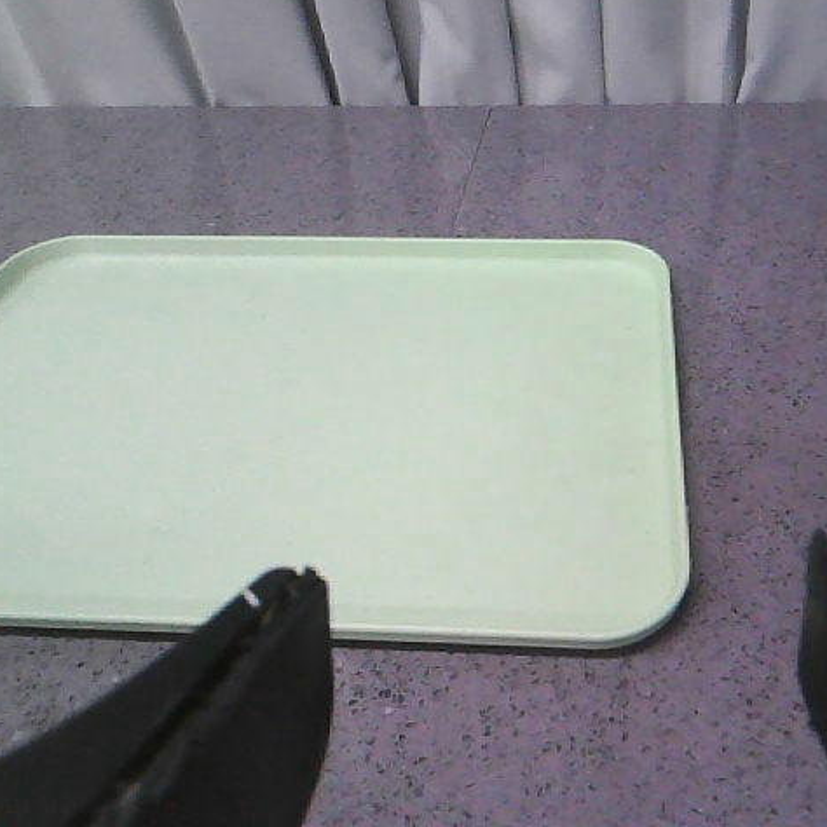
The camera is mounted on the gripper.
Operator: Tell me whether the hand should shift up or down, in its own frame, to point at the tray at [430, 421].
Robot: down
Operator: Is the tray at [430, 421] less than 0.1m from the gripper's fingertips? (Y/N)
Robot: N
